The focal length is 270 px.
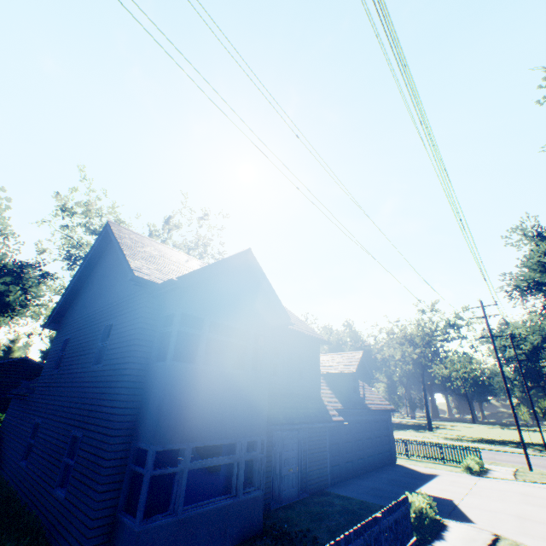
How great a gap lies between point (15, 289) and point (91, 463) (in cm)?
2965

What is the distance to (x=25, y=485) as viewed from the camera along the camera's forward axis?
995cm

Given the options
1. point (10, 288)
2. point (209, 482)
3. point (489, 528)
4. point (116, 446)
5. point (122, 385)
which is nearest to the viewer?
point (116, 446)

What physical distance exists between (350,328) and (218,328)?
66295mm

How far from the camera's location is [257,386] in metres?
9.70

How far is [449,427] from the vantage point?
55.8 m

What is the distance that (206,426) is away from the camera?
25.7 feet

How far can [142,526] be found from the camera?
6082 mm

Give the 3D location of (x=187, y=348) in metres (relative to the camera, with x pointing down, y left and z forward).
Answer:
(2.33, 2.65, 8.43)

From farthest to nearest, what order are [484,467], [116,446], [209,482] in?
[484,467] > [209,482] > [116,446]

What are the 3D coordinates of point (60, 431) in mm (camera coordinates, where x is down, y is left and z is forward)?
(5498, 7365, 9484)

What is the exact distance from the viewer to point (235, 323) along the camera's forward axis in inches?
379

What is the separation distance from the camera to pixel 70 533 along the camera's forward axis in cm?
675

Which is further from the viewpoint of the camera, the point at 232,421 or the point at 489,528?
the point at 489,528

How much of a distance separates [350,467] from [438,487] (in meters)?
4.31

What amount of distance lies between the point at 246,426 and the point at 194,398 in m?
2.32

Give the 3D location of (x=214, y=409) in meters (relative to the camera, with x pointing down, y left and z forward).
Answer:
(4.08, 1.75, 8.18)

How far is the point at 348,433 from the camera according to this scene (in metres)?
15.7

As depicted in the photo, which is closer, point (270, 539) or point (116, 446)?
point (116, 446)

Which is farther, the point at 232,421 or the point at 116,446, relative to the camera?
the point at 232,421

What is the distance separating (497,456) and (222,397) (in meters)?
28.7

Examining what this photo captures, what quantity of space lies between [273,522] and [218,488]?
4244 millimetres

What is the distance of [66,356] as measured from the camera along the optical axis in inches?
476
